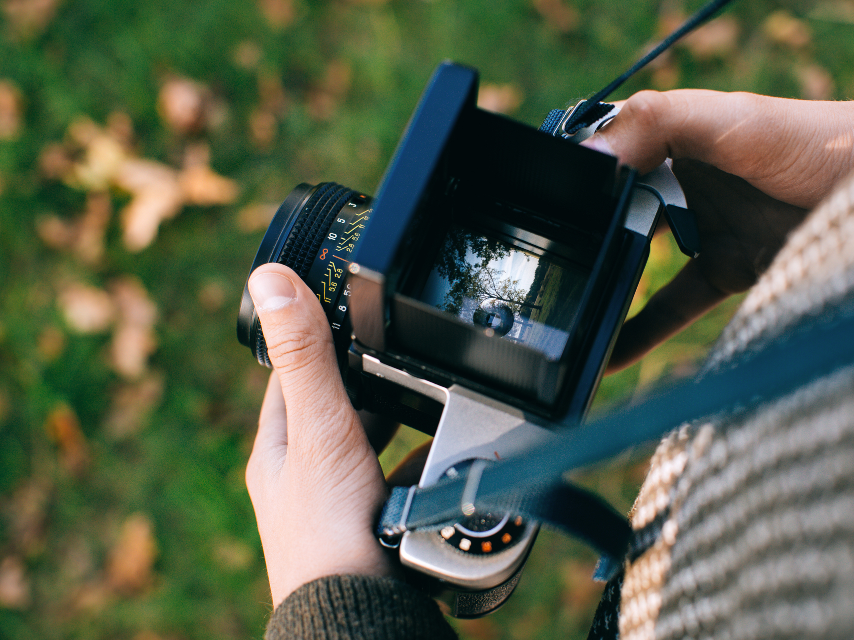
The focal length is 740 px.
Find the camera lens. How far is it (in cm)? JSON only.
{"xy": [310, 252], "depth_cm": 23.9}
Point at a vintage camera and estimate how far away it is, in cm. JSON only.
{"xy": [473, 299], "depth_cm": 21.3}
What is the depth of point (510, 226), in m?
0.217
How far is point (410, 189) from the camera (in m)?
0.184
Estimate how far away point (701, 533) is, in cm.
14.8
